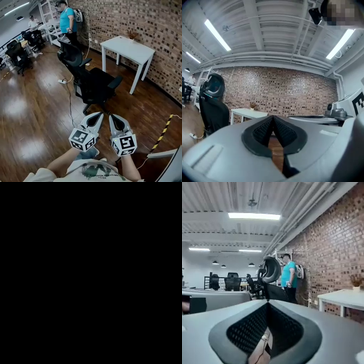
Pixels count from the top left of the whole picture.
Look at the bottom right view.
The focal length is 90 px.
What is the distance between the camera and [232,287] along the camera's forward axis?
2.756 metres

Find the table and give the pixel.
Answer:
[355, 296]

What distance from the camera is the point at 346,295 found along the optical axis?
107.1cm

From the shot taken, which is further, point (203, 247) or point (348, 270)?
point (203, 247)

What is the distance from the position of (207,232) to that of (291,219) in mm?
3708

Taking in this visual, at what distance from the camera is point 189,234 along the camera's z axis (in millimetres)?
3243

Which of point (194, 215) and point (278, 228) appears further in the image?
point (278, 228)

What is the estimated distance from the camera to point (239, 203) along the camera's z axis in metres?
1.960

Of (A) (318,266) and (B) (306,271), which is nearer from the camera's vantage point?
(A) (318,266)

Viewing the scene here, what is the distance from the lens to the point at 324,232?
1.736 meters

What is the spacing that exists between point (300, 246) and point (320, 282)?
1.267 m

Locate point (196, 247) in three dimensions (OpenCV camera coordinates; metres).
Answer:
(-3.820, -1.104, 3.700)

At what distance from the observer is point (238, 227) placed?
3267 millimetres

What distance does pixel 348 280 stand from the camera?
1351 mm

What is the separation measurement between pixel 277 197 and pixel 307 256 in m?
1.741

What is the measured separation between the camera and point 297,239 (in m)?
2.890

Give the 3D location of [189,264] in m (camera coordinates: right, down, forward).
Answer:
(-4.203, -0.258, 3.792)

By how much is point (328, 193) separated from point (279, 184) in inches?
42.45
